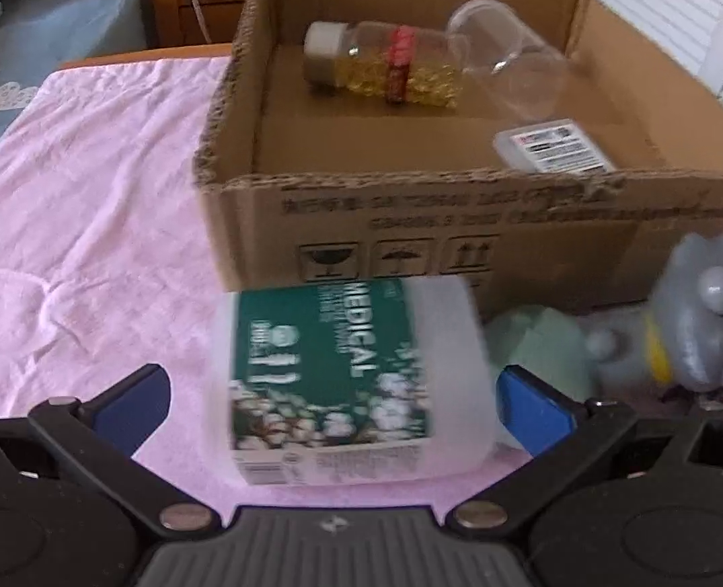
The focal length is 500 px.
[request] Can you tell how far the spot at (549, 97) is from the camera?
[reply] Approximately 256mm.
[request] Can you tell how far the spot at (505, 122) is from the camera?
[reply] Approximately 271mm.
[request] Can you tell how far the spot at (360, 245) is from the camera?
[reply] Approximately 159mm.
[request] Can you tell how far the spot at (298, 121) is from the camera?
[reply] Approximately 261mm.
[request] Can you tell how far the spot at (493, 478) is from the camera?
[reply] Approximately 165mm.
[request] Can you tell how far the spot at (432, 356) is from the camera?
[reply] Approximately 146mm.
